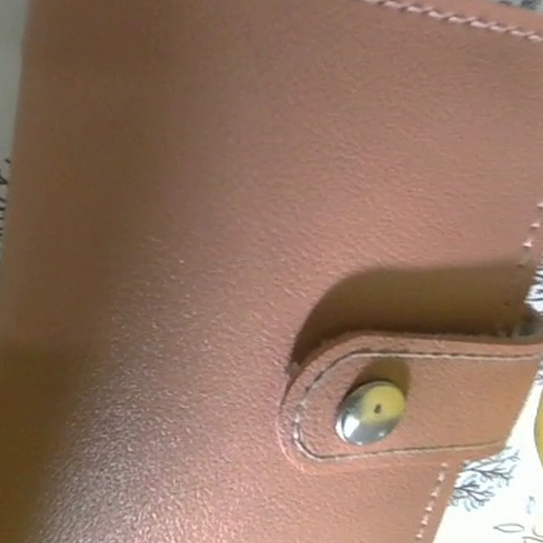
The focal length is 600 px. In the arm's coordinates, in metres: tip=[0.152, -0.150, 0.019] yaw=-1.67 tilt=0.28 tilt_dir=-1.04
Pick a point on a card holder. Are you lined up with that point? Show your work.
Card holder: at (273, 254)
Where the gripper would land: (258, 412)
Error right in the picture ≈ -0.001 m
Error up in the picture ≈ 0.031 m
Picture right, in the arm's axes = (cos(yaw), sin(yaw)) = (cos(-1.67), sin(-1.67)) = (-0.099, -0.995)
Picture up, in the arm's axes = (-sin(yaw), cos(yaw)) = (0.995, -0.099)
Move = error right · picture right + error up · picture up = -0.001 · (-0.099, -0.995) + 0.031 · (0.995, -0.099) = (0.031, -0.002) m
New position = tip + move = (0.152, -0.150) + (0.031, -0.002) = (0.183, -0.152) m
Length of the move = √(0.031² + (-0.002)²) = 0.031 m
Lined up (within 0.02 m)? 0.031 ≥ 0.02, so no
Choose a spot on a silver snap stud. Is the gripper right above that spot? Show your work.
Silver snap stud: at (373, 413)
Where the gripper would land: (258, 412)
Error right in the picture ≈ 0.012 m
Error up in the picture ≈ 0.008 m
Picture right, in the arm's axes = (cos(yaw), sin(yaw)) = (cos(-1.67), sin(-1.67)) = (-0.099, -0.995)
Picture up, in the arm's axes = (-sin(yaw), cos(yaw)) = (0.995, -0.099)
Move = error right · picture right + error up · picture up = 0.012 · (-0.099, -0.995) + 0.008 · (0.995, -0.099) = (0.007, -0.013) m
New position = tip + move = (0.152, -0.150) + (0.007, -0.013) = (0.159, -0.163) m
Length of the move = √(0.007² + (-0.013)²) = 0.015 m
Lined up (within 0.02 m)? 0.015 < 0.02, so yes
